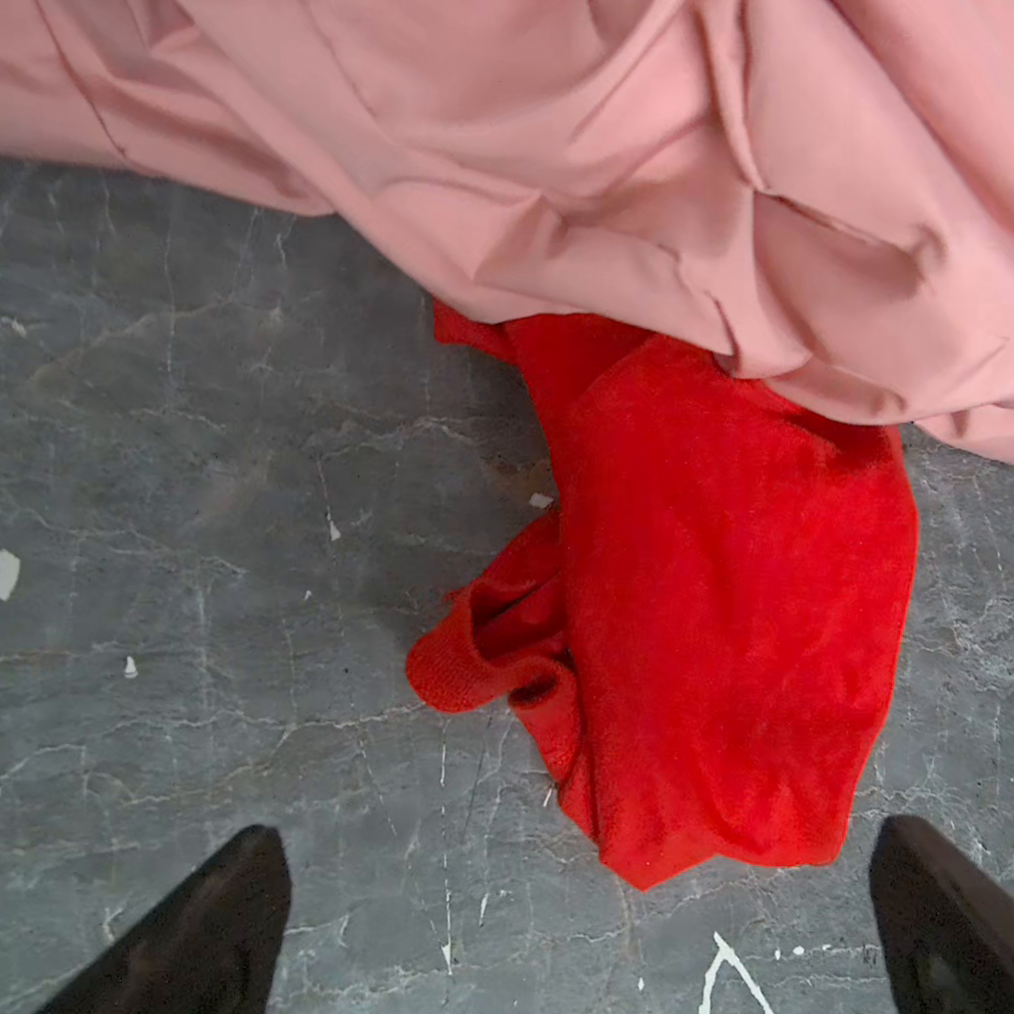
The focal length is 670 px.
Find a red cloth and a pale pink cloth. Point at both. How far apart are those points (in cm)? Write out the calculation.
Red cloth: pixel (681, 624), depth ~ 16.3 cm
Pale pink cloth: pixel (848, 150), depth ~ 13.6 cm
Gap in the image plane ~ 9.9 cm
Depth gap = 16.3 - 13.6 = 2.7 cm
Total distance = sqrt(gap in the image plane**2 + depth gap**2) = sqrt(9.9**2 + 2.7**2) = 10.3 cm
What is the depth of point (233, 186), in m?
0.181
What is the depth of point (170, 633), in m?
0.162
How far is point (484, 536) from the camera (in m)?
0.194
